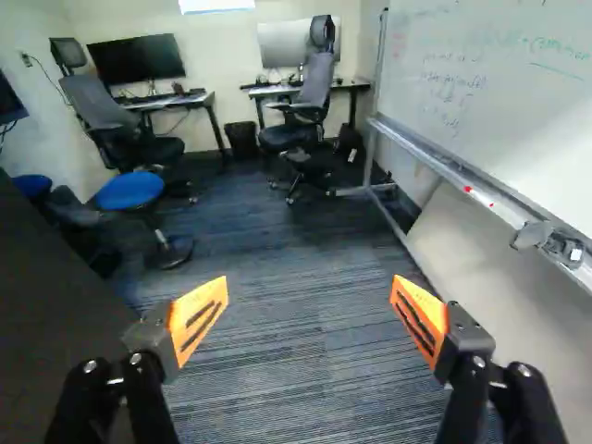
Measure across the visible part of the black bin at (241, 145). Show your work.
Real span ≈ 42.5 cm
Endpoints: (239, 123), (243, 159)
Span in pixels = √((243 - 239)² + (159 - 123)²) = 36 px
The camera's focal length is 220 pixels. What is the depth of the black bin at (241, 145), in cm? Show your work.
Depth = focal length · real span / span in pixels = 220 · 42.5 / 36 = 259.7 cm
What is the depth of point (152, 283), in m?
1.380
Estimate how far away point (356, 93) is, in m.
2.563
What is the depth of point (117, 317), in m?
0.918
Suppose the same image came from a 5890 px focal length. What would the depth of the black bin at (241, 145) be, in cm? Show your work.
Depth = focal length · real span / span in pixels = 5890 · 42.5 / 36 = 6953.5 cm
